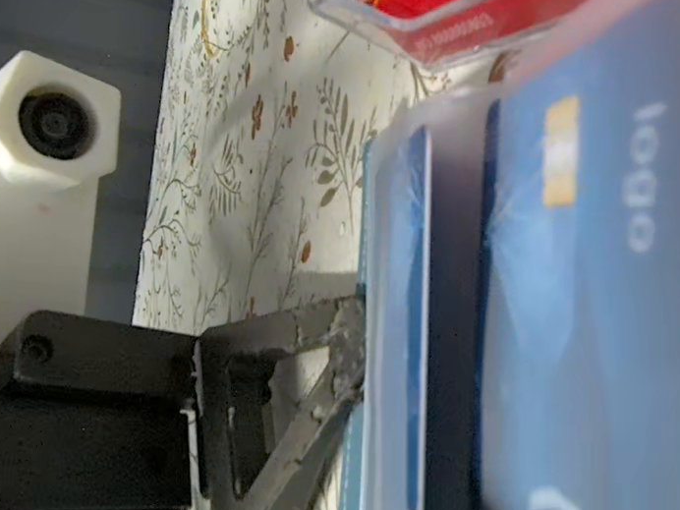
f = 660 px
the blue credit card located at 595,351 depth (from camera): 6.8 cm
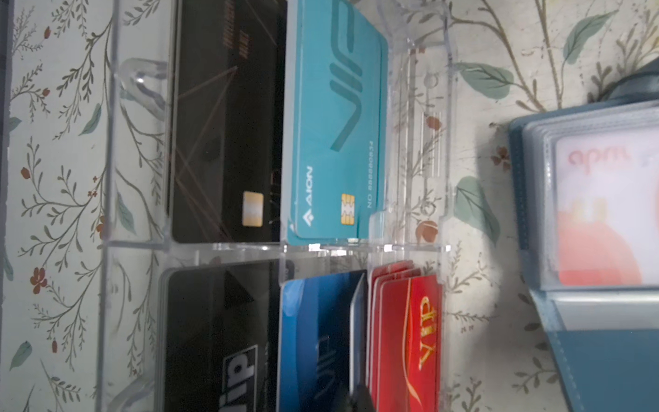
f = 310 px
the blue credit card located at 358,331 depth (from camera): 11.2 cm
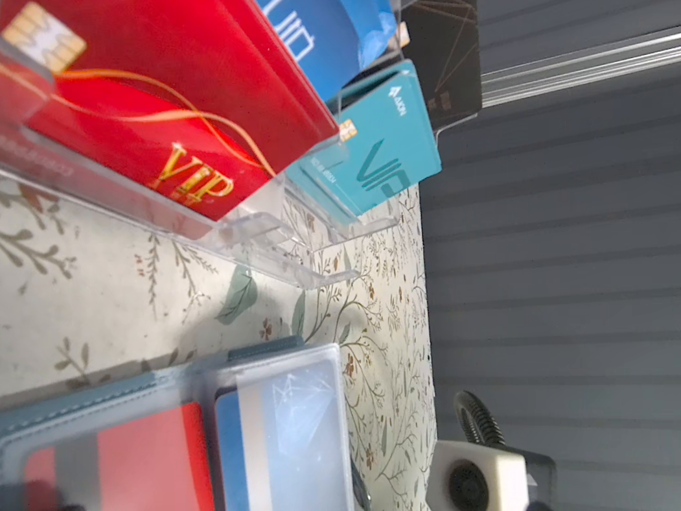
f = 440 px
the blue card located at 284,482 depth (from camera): 14.1 cm
